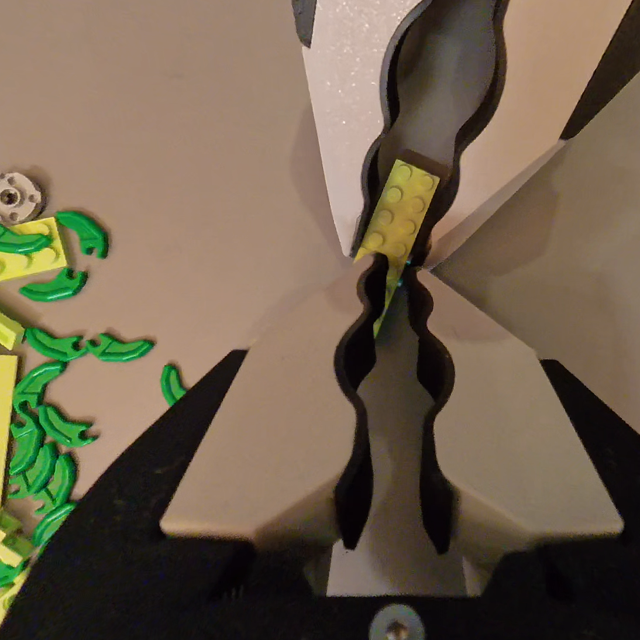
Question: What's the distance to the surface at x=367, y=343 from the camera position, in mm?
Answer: around 99 mm

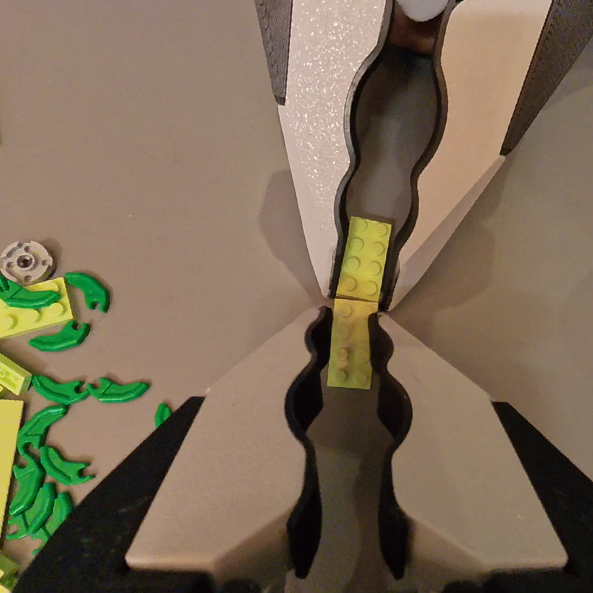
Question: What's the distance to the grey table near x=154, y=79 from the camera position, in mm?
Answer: around 204 mm

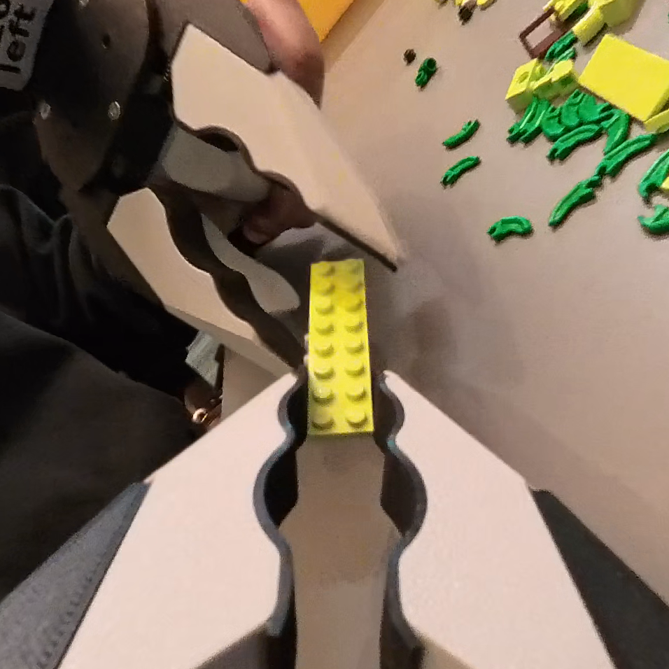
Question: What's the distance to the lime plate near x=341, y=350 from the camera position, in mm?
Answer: around 151 mm

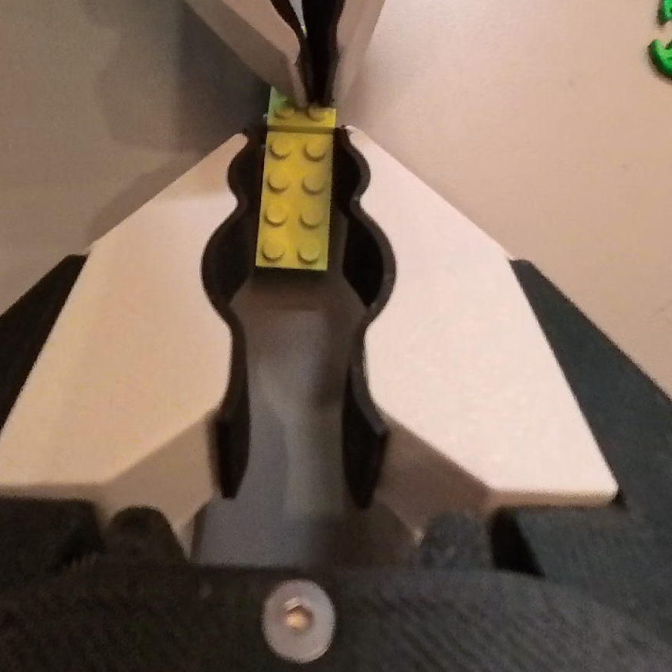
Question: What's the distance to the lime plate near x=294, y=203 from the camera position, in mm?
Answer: around 138 mm

